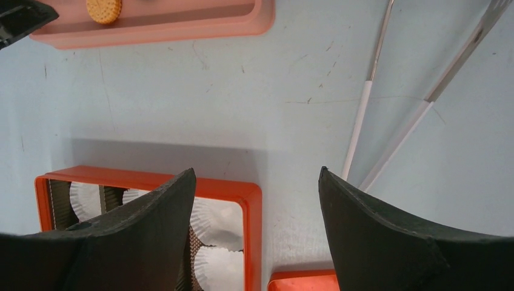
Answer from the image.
Should a rope on the orange cookie be pulled rightwards to centre it in the frame?
yes
Would you agree or disagree that, from the camera's view, the orange cookie is not on the gripper's left?
disagree
Would shoving the pink tray at pixel column 154, row 20 rightward bring it closer to the middle of the picture?
yes
